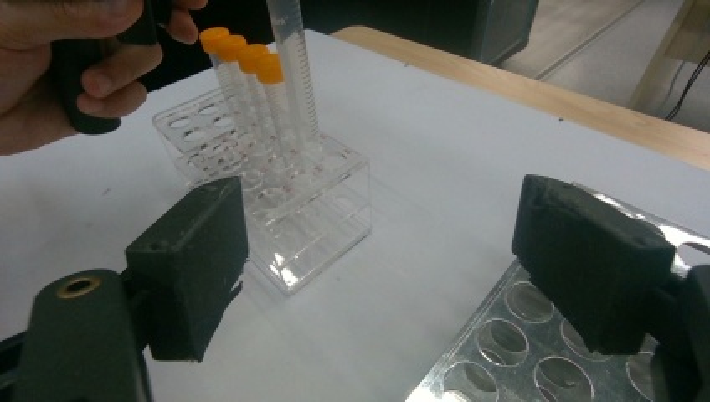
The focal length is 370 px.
Operator: Tell me the distance from the viewpoint to point column 483, row 121.
Robot: 37.3 cm.
Operator: What distance is the metal rack at column 518, row 352 from the camera at?
Robot: 13.8 cm.
Operator: What's the depth of the tube at column 293, row 71 in this frame?
Robot: 20.2 cm.
Operator: Check which of point column 677, row 67 and point column 337, row 237 is farther from the camera.
Robot: Point column 677, row 67.
Operator: Depth estimate for point column 499, row 319, please.
Robot: 14.7 cm.
